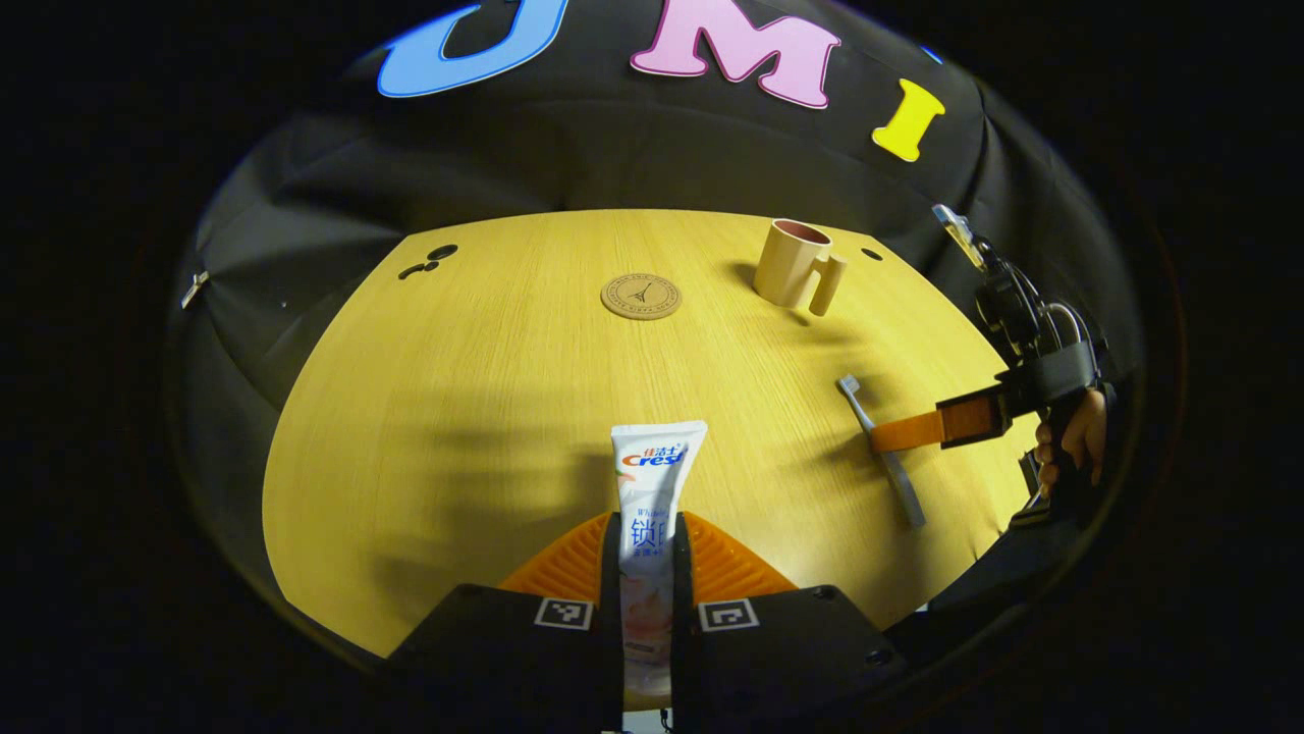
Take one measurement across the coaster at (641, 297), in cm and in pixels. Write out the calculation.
Real size ≈ 9.1 cm
Opposite edges: (600, 297), (681, 297)
Apparent size = 681 − 600 = 81 px
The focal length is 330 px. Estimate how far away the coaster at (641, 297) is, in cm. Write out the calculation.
Distance = focal length × real size / apparent size = 330 × 9.1 / 81 = 37.1 cm
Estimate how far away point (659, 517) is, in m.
0.13
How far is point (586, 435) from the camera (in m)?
0.24
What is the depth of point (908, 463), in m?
0.24
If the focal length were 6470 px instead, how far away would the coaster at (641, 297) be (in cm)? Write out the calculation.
Distance = focal length × real size / apparent size = 6470 × 9.1 / 81 = 726.9 cm
